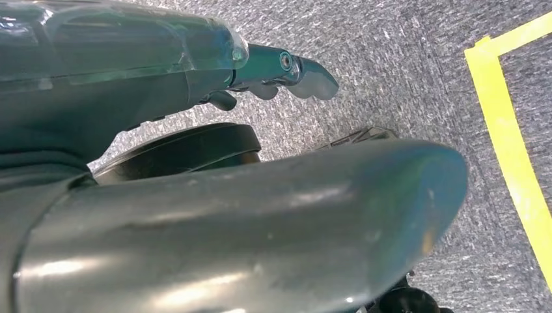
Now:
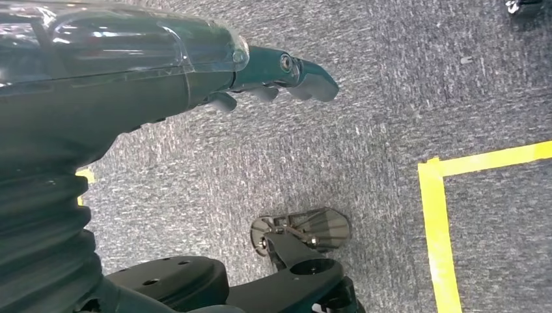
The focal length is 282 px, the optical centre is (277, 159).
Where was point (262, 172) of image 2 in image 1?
[294, 108]
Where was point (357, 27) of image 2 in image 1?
out of view
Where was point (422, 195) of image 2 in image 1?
[476, 85]
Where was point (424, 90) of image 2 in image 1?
out of view
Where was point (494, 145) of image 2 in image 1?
out of view
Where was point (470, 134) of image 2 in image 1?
out of view
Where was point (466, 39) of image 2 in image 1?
out of view
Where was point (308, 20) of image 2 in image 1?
out of view
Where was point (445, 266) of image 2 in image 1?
[517, 158]
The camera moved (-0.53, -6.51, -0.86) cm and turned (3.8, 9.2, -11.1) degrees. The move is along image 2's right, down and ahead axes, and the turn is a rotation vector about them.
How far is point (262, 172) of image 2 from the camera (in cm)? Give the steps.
In image 1: (294, 108)
Lens distortion: small
Without the rotation = (294, 108) rotated by (-3.8, -9.2, 11.1) degrees = (257, 127)
Parallax in y = 127 - 172 = -45 px
Pixels from centre = 127 - 159 = -32 px
Depth = (focal length * move down - pixels from centre * move ahead) / parallax = (282 * (-6.51) - (-32) * (-0.86)) / (-45) = (-1835.82 - 27.52) / (-45) = -1863.34 / (-45) = 41.4 cm
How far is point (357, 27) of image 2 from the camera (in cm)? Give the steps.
In image 1: out of view, so can't triangulate
Depth by eye ~ 35.9 cm
